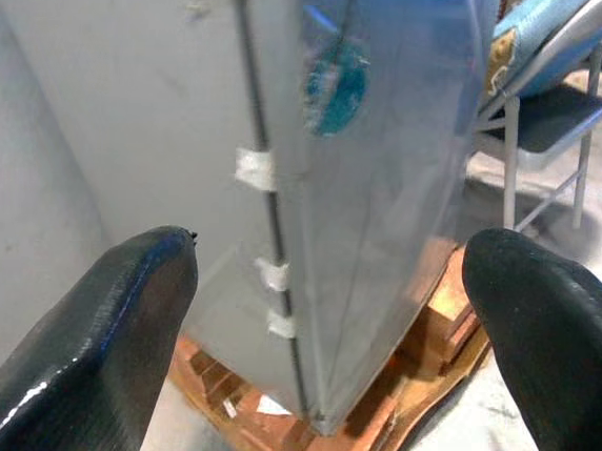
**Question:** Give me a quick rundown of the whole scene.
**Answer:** The view is tilted, with a dark gripper finger on each side and a large grey boxy object on a brown wooden base in the middle. A metal chair with something blue on it is at the upper right, and the floor around is pale.

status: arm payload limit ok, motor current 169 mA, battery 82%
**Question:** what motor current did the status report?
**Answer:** 169 mA

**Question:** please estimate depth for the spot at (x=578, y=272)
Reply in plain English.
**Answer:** From the lens, the spot at (x=578, y=272) is about 7.1 cm away.

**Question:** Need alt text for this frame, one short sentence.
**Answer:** A tall grey cabinet-like object stands on a brown wooden base between two dark gripper fingers.

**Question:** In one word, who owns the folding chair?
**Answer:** Unknown

